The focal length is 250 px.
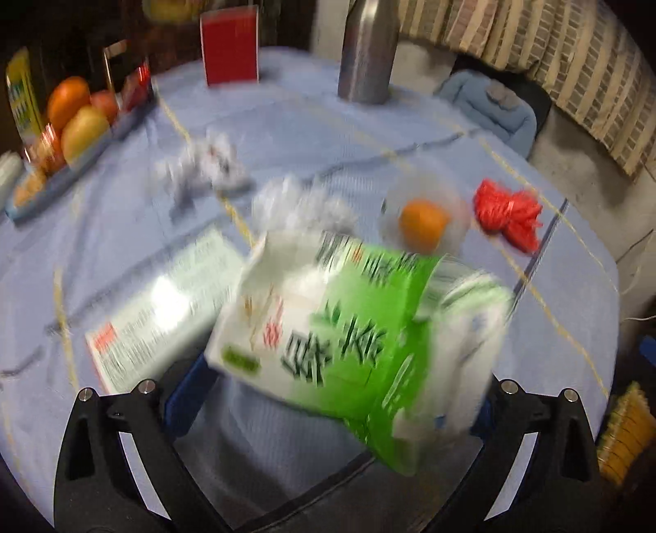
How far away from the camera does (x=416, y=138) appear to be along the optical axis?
251 mm

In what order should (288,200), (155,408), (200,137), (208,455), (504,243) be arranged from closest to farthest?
(155,408) < (208,455) < (288,200) < (504,243) < (200,137)

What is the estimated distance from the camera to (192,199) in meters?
0.17

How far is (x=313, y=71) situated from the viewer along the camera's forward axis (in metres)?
0.39

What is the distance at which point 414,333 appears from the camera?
0.08m

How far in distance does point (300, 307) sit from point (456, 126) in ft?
1.11

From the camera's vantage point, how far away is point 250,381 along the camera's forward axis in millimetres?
88

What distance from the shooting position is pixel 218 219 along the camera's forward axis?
6.31 inches

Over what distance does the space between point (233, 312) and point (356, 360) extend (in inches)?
1.97

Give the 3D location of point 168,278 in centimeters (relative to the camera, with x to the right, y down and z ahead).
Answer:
(-7.9, 0.7, 10.7)

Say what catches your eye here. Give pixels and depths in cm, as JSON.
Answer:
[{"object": "green carton", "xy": [353, 328], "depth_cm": 9.2}, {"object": "flat box", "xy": [164, 312], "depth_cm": 9.8}]

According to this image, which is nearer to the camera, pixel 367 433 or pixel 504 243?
pixel 367 433

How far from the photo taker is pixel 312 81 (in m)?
0.35

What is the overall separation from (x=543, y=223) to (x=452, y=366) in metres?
0.25

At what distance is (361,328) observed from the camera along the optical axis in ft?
0.30

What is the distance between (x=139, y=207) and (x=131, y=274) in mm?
68

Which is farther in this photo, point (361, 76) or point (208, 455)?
point (361, 76)

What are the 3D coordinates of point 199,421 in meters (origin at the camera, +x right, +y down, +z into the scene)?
(-0.060, 0.074, 0.090)
